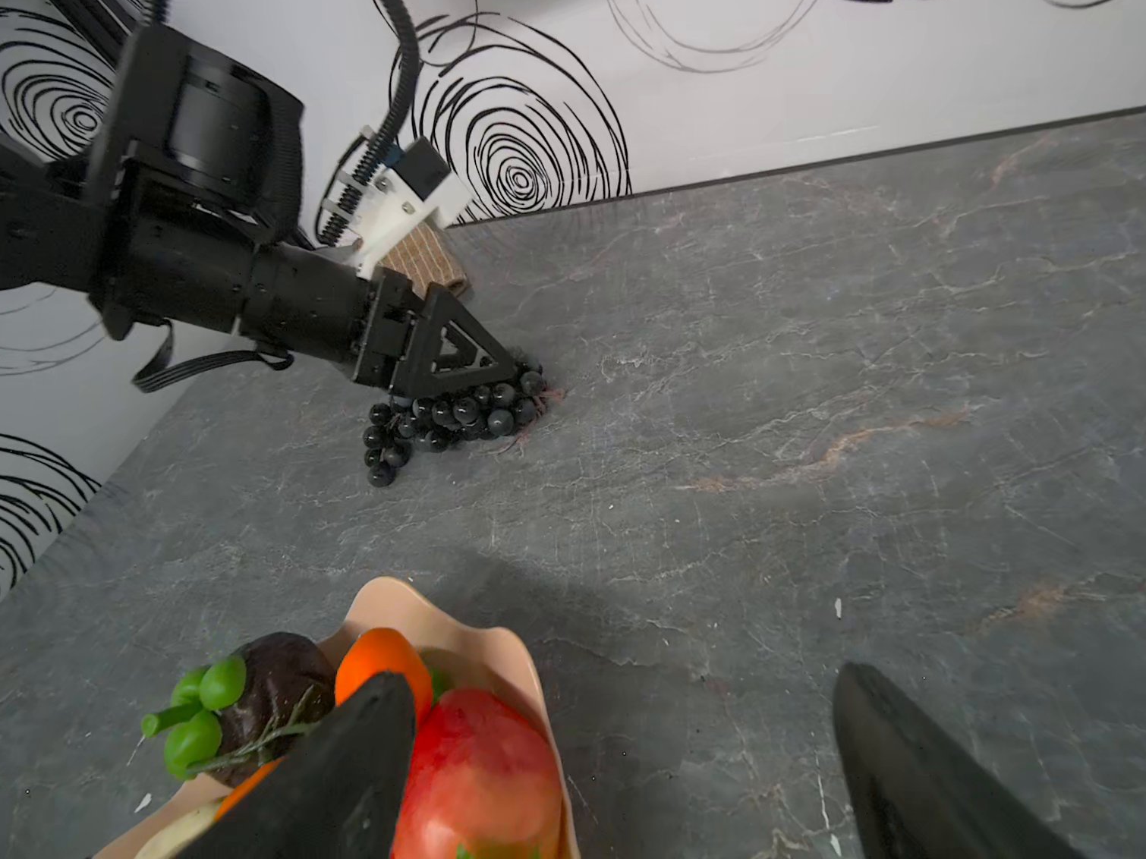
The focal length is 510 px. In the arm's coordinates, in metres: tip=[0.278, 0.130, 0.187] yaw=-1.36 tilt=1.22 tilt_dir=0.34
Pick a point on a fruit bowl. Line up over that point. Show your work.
Fruit bowl: pixel (483, 658)
Where the gripper would land: (753, 802)
Error right in the picture ~ -0.113 m
Error up in the picture ~ 0.053 m
Picture right, in the arm's axes = (cos(yaw), sin(yaw)) = (cos(-1.36), sin(-1.36)) = (0.209, -0.978)
Picture up, in the arm's axes = (-sin(yaw), cos(yaw)) = (0.978, 0.209)
Move = error right * picture right + error up * picture up = -0.113 * (0.209, -0.978) + 0.053 * (0.978, 0.209) = (0.028, 0.122) m
Goal = tip + move = (0.278, 0.130) + (0.028, 0.122) = (0.306, 0.252) m
Distance to move = sqrt(0.028**2 + 0.122**2) = 0.125 m
Already lined up (within 0.02 m)? 0.125 >= 0.02, so no
